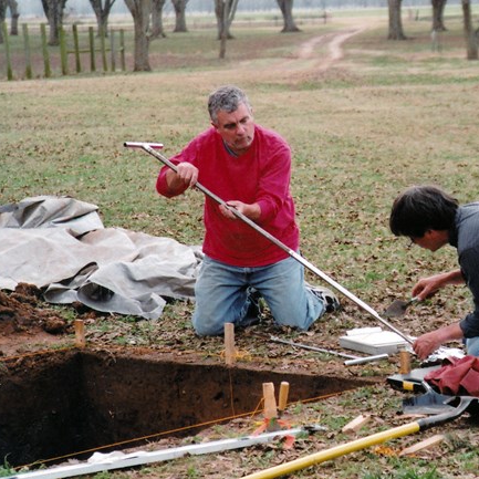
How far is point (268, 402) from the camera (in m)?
5.24
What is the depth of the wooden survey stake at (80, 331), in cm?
689.6
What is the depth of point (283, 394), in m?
5.50
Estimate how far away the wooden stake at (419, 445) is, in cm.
478.1
